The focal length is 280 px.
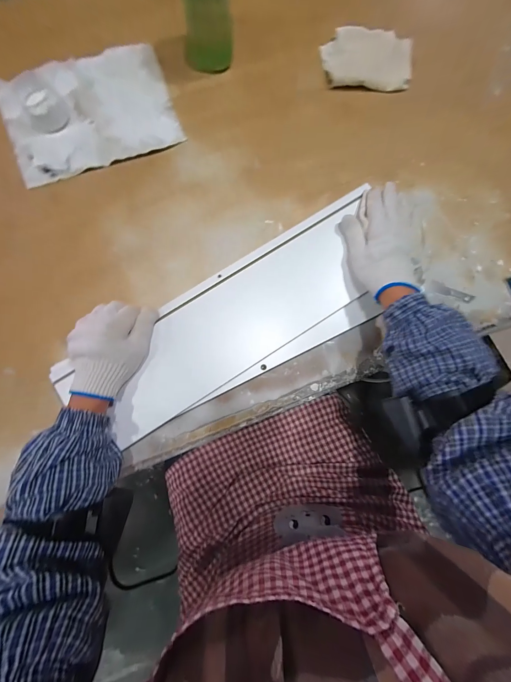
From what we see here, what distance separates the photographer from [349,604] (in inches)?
8.21

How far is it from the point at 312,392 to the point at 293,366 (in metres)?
0.049

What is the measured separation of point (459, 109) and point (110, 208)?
25.13 inches

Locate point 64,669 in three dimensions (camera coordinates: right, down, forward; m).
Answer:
(-0.146, 0.250, 0.210)

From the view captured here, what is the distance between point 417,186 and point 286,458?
20.87 inches

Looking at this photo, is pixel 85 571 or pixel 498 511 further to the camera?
pixel 85 571

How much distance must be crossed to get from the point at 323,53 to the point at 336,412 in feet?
2.116

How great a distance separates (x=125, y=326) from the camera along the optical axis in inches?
14.14

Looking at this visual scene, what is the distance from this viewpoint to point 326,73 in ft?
1.609

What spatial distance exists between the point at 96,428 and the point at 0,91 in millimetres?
587

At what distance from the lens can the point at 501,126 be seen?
1.633 feet

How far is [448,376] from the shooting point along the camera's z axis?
296mm

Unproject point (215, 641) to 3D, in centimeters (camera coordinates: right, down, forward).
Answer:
(-3.0, 23.1, 21.2)

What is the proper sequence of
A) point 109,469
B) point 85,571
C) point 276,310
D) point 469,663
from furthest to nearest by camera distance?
point 276,310 > point 109,469 > point 85,571 > point 469,663

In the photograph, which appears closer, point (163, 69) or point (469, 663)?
point (469, 663)

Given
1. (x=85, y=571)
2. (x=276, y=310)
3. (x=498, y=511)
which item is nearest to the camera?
(x=498, y=511)

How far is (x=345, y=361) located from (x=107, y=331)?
0.344 meters

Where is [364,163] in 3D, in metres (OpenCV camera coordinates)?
(0.189, -0.308, 0.477)

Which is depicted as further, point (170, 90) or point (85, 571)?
point (170, 90)

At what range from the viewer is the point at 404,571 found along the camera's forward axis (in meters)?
0.217

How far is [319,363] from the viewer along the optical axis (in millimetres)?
434

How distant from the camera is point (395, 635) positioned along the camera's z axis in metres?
0.177

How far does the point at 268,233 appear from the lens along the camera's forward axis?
1.505 feet
